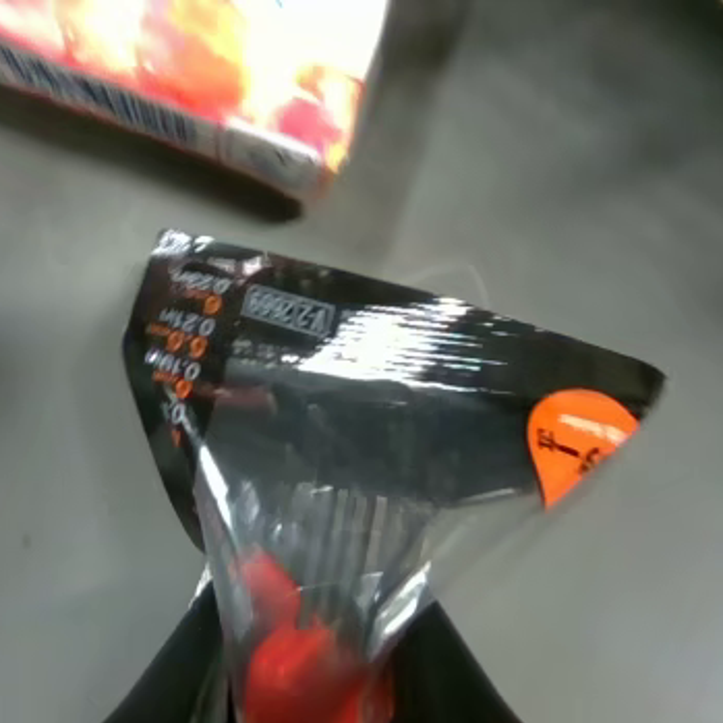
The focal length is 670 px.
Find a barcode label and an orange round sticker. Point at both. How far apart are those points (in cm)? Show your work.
Barcode label: pixel (19, 69), depth: about 8.4 cm
Orange round sticker: pixel (581, 423), depth: about 11.8 cm
Offset across the image: about 9.6 cm
Depth offset = 11.8 - 8.4 = 3.4 cm
Distance = sqrt(offset across the image^2 + depth offset^2) = sqrt(9.6^2 + 3.4^2) = 10.2 cm
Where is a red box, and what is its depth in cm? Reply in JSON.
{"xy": [226, 75], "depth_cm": 7.8}
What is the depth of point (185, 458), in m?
0.10
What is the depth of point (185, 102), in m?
0.08
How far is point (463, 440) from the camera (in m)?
0.11
